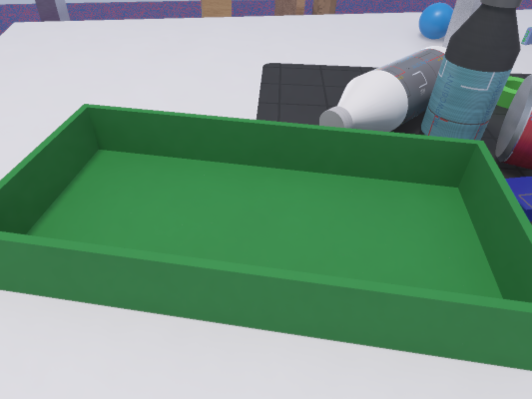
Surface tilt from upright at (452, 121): 0 deg
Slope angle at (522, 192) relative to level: 0 deg
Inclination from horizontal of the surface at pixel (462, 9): 90 deg
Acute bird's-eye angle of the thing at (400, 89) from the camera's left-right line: 44 deg
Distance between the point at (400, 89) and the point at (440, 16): 35.8 cm
